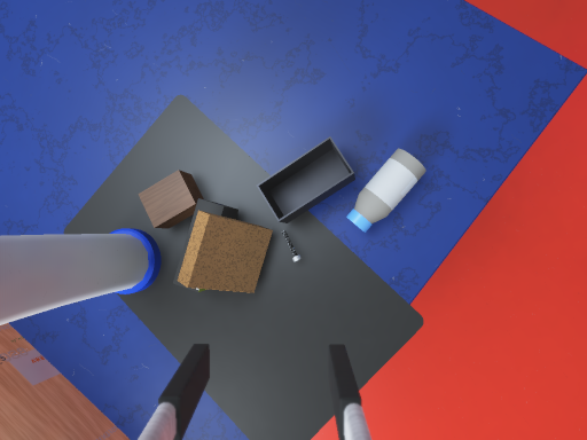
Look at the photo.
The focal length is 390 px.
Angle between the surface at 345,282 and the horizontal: 0°
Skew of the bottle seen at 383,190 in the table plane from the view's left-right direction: 49°
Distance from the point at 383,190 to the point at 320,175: 9.2 centimetres
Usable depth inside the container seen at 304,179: 5.1 centimetres
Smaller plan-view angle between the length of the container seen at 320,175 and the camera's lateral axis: 32°
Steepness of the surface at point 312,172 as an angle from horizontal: 1°
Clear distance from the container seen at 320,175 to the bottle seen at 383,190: 1.7 centimetres
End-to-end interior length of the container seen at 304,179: 10.1 centimetres
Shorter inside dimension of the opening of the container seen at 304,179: 4.8 centimetres
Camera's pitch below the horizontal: 79°
